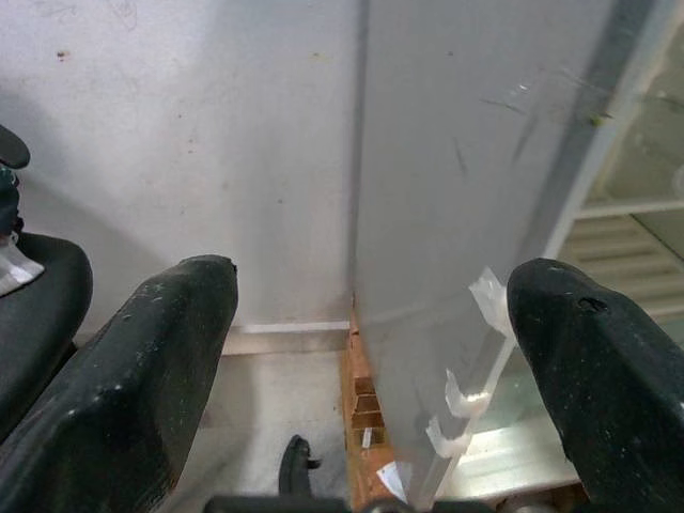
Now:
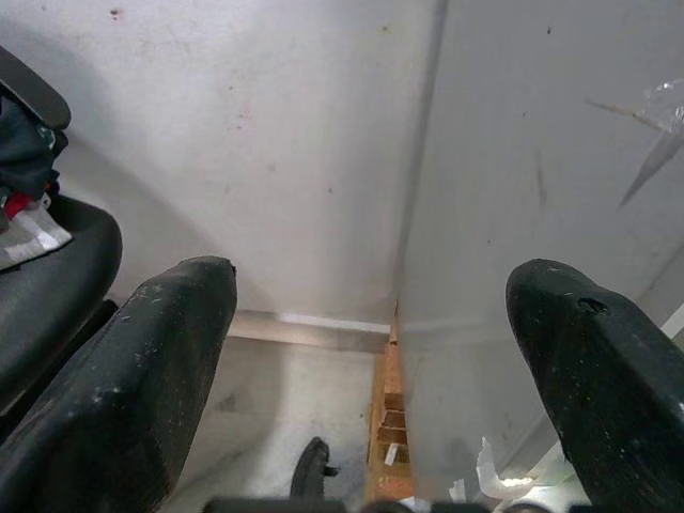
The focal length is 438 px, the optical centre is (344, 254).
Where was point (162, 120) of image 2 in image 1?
[114, 151]
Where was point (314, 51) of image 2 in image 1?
[255, 78]
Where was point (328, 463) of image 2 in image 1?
[310, 457]
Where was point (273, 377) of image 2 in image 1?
[244, 388]
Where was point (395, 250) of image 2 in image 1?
[346, 250]
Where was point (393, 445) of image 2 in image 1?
[368, 429]
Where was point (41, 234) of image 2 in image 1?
[13, 269]
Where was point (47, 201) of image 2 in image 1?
[15, 237]
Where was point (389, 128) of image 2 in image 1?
[328, 140]
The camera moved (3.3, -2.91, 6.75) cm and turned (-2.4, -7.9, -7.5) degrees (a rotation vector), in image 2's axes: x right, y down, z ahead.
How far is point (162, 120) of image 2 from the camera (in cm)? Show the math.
In image 1: (114, 151)
Lens distortion: small
Corrected for the turn = (114, 151) rotated by (2.4, 7.9, 7.5) degrees = (199, 114)
Parallax in x = 199 - 162 = 37 px
Pixels from centre = 199 - 344 = -145 px
Depth = (focal length × move right - pixels from centre × move ahead) / parallax = (438 × 3.3 - (-145) × 6.75) / 37 = (1445.4 - (-978.75)) / 37 = 2424.15 / 37 = 65.5 cm
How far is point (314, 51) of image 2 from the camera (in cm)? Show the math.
In image 1: (255, 78)
Lens distortion: small
Corrected for the turn = (255, 78) rotated by (2.4, 7.9, 7.5) degrees = (340, 53)
Parallax in x = 340 - 314 = 26 px
Pixels from centre = 340 - 344 = -4 px
Depth = (focal length × move right - pixels from centre × move ahead) / parallax = (438 × 3.3 - (-4) × 6.75) / 26 = (1445.4 - (-27)) / 26 = 1472.4 / 26 = 56.6 cm
